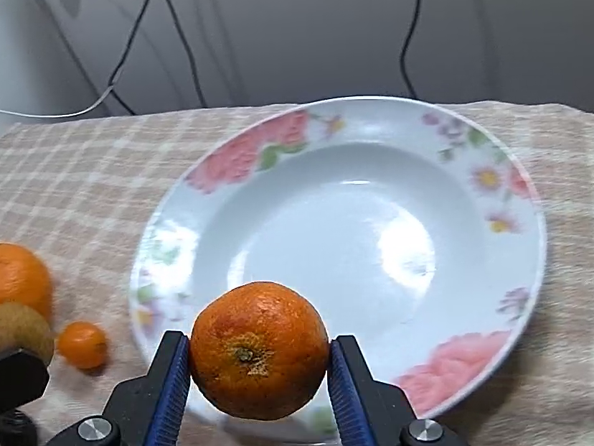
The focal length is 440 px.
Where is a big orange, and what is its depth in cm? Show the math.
Pixel: (260, 349)
Edges: (189, 350), (328, 350)
Apparent size = 328 - 189 = 139 px
Physical size: about 3.7 cm
Depth = focal length * physical size / apparent size = 440 * 3.7 / 139 = 11.7 cm
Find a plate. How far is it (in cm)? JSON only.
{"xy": [392, 212], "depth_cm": 20.6}
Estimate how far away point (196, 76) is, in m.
0.534
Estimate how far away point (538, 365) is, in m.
0.140
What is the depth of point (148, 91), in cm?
58.8
